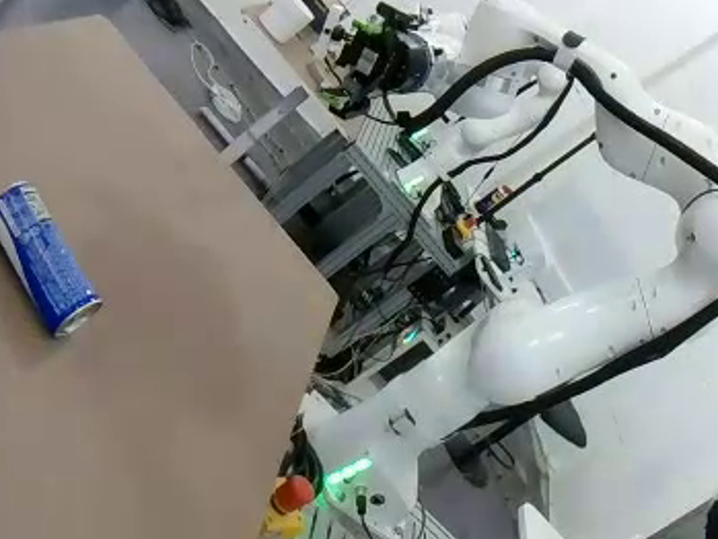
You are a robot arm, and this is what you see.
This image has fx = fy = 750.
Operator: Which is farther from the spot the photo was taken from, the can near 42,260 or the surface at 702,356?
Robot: the surface at 702,356
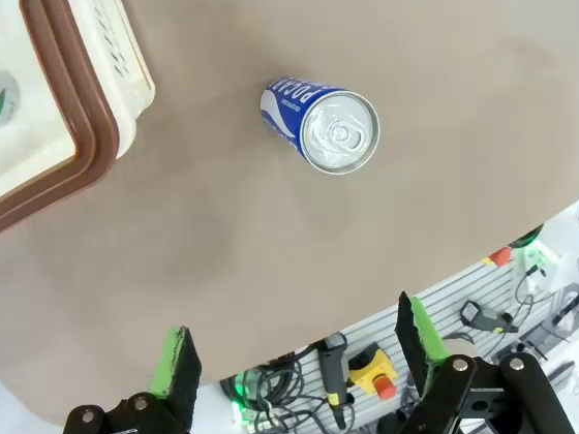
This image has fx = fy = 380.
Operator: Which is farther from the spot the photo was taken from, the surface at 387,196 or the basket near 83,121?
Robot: the surface at 387,196
